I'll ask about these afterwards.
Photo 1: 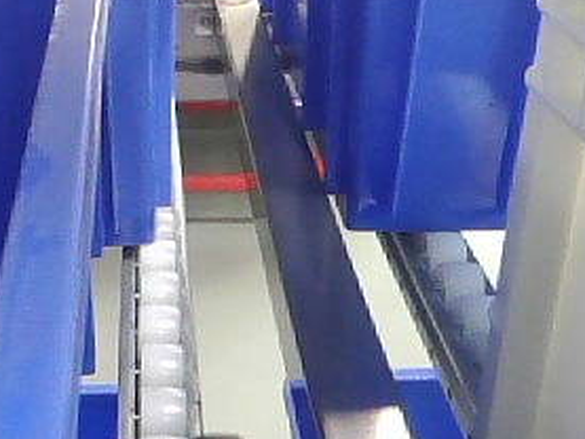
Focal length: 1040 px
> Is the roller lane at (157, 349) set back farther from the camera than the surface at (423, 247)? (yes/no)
No.
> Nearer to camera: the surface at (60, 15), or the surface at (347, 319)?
The surface at (60, 15).
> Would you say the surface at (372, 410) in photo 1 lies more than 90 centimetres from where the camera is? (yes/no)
No.
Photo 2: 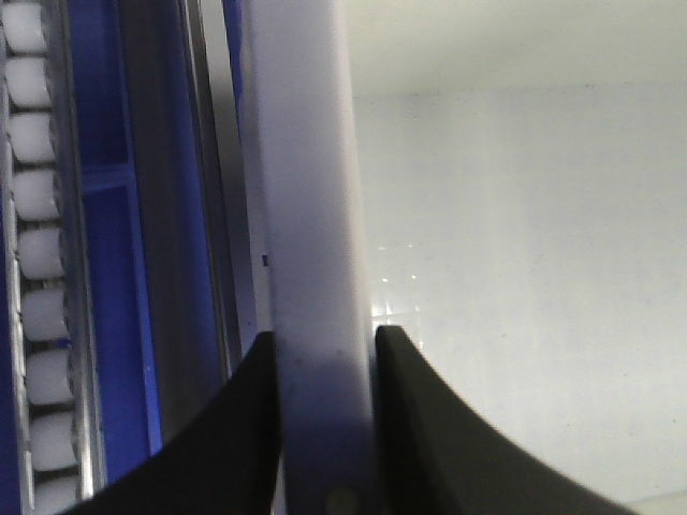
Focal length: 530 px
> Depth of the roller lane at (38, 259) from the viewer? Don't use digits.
Twenty-nine centimetres.
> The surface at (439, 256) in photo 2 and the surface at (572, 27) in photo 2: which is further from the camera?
The surface at (439, 256) in photo 2.
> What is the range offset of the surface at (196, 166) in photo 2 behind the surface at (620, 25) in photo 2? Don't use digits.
Five centimetres.
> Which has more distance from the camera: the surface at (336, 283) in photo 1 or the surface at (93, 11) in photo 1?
The surface at (336, 283) in photo 1.
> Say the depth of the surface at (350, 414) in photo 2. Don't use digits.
Nine centimetres.
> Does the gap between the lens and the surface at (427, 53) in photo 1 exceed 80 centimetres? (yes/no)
No.
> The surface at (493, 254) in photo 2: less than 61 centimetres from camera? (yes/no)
Yes.
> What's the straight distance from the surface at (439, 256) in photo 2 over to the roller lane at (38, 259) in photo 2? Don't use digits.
Twenty-two centimetres.
